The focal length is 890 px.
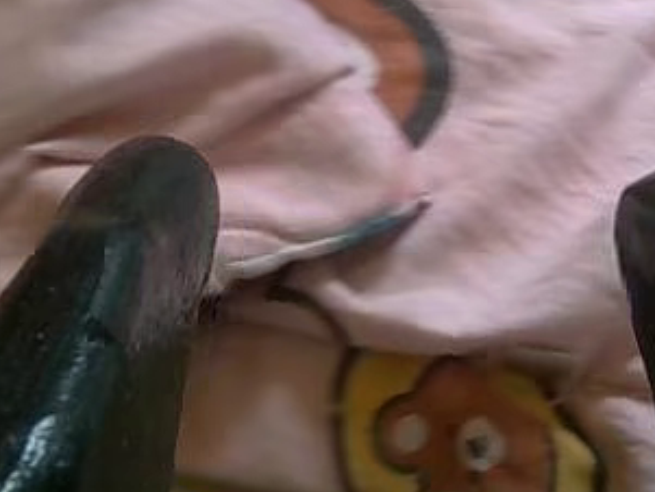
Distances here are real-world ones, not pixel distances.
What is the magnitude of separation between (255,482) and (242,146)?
0.298 feet

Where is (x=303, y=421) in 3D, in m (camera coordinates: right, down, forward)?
(-0.006, 0.047, 0.243)

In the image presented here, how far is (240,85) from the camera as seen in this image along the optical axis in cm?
23.4

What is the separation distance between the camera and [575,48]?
0.974 ft

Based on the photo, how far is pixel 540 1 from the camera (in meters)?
0.309

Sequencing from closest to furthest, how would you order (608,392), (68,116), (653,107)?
(68,116) < (608,392) < (653,107)

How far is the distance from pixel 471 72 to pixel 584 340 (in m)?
0.101

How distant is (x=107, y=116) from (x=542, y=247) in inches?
4.94

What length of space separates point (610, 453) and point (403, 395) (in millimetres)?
57

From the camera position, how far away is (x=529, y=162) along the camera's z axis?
0.880 feet

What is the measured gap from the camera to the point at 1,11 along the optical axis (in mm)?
216

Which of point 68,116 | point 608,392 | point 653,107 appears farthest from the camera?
point 653,107

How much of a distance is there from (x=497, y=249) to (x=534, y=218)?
1.6 cm

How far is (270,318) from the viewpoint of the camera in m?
0.241

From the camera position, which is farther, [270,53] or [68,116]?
[270,53]

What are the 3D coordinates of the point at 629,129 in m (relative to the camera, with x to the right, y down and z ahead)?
(0.097, -0.037, 0.274)

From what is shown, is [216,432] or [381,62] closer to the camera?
[216,432]

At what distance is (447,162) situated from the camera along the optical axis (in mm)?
272

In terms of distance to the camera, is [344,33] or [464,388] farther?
[344,33]

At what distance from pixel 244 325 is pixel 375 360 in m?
0.037

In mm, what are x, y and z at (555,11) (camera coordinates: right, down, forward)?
(83, -85, 306)

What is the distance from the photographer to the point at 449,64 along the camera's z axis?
0.292 m

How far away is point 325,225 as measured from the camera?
0.766ft
